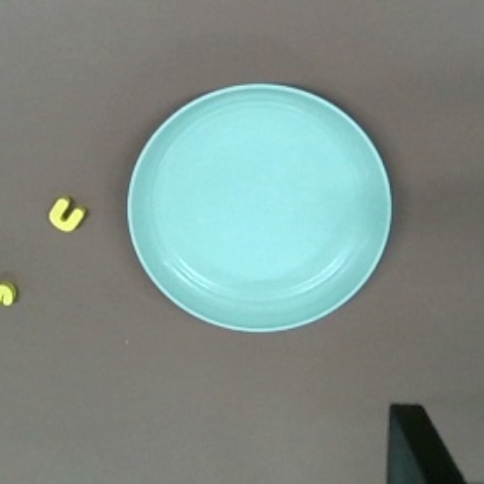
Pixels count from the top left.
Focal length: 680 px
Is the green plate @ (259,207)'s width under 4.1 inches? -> No
